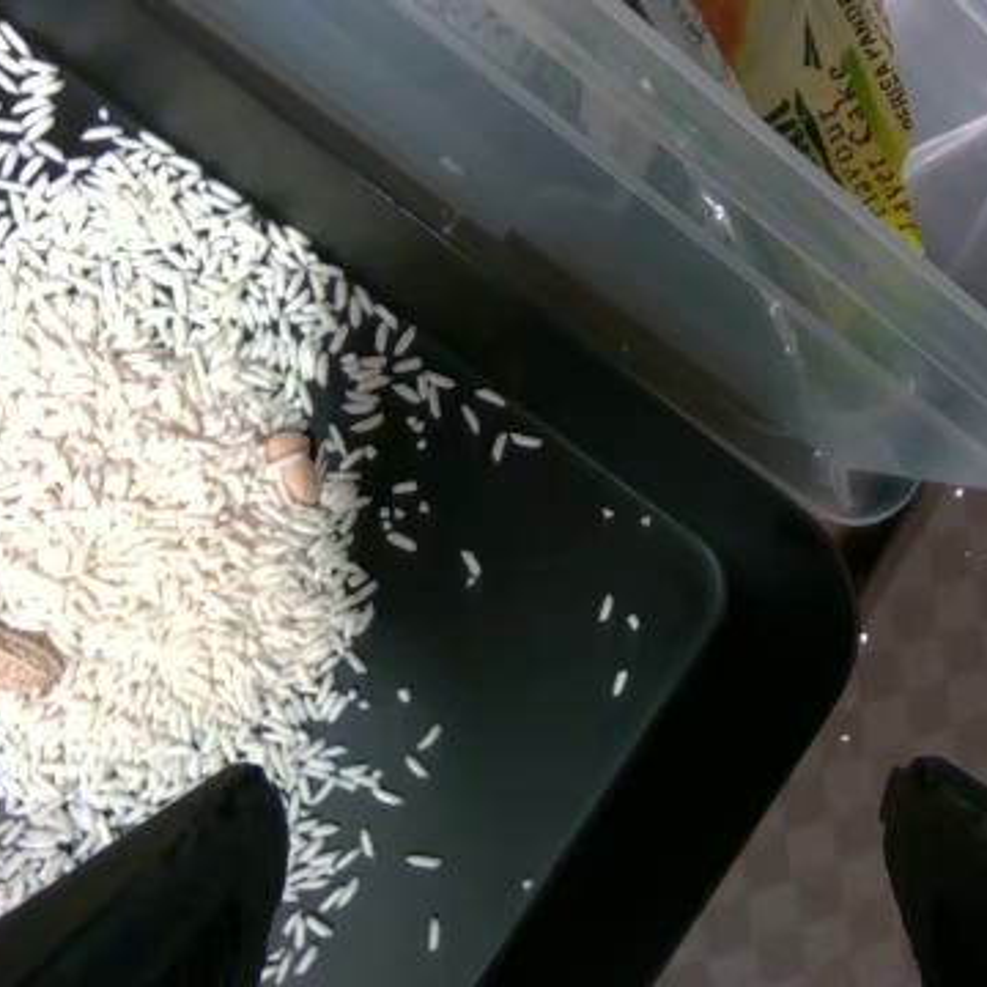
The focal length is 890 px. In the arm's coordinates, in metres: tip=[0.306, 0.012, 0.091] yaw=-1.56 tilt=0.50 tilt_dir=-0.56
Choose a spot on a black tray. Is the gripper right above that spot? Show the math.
Black tray: pixel (599, 793)
Spot straight below the gripper: (440, 631)
Gap right in the picture ≈ 0.036 m
Gap up in the picture ≈ -0.039 m
Picture right, in the arm's axes = (cos(yaw), sin(yaw)) = (cos(-1.56), sin(-1.56)) = (0.011, -1.000)
Picture up, in the arm's axes = (-sin(yaw), cos(yaw)) = (1.000, 0.011)
Move = gap right × picture right + gap up × picture up = 0.036 × (0.011, -1.000) + (-0.039) × (1.000, 0.011) = (-0.039, -0.036) m
Goal = tip + move = (0.306, 0.012) + (-0.039, -0.036) = (0.267, -0.024) m
Distance to move = √((-0.039)² + (-0.036)²) = 0.053 m
Lined up (within 0.02 m)? 0.053 ≥ 0.02, so no
